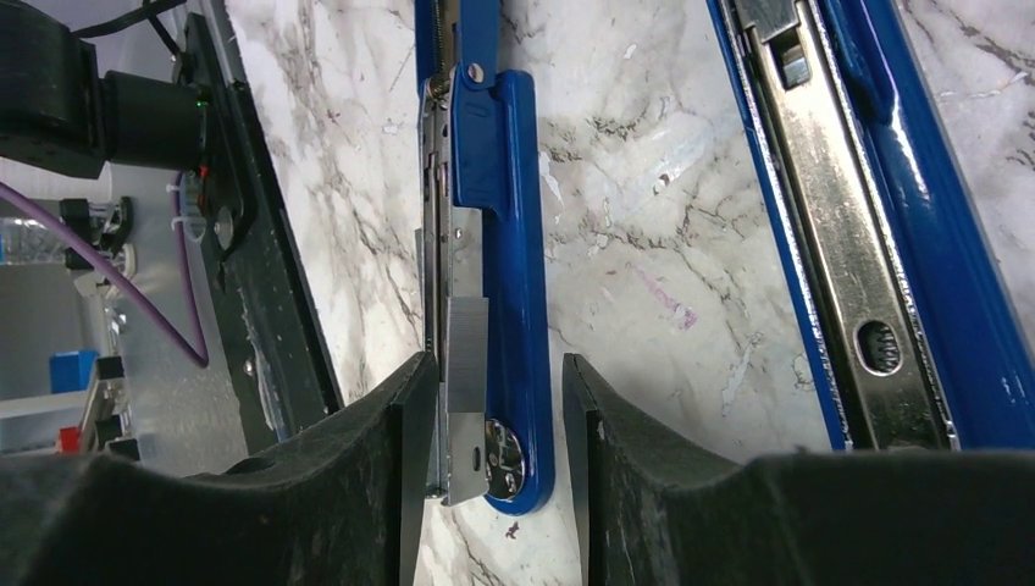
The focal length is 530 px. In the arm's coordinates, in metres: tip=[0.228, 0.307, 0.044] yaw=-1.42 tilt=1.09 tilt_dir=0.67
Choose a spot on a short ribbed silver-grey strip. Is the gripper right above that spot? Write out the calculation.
Short ribbed silver-grey strip: pixel (466, 342)
Where the gripper would land: (571, 354)
Offset right in the picture ≈ -0.018 m
Offset up in the picture ≈ 0.005 m
Picture right, in the arm's axes = (cos(yaw), sin(yaw)) = (cos(-1.42), sin(-1.42)) = (0.150, -0.989)
Picture up, in the arm's axes = (-sin(yaw), cos(yaw)) = (0.989, 0.150)
Move = offset right * picture right + offset up * picture up = -0.018 * (0.150, -0.989) + 0.005 * (0.989, 0.150) = (0.002, 0.019) m
New position = tip + move = (0.228, 0.307) + (0.002, 0.019) = (0.230, 0.326) m
Distance to move = sqrt(0.002^2 + 0.019^2) = 0.019 m
Lined up (within 0.02 m)? 0.019 < 0.02, so yes
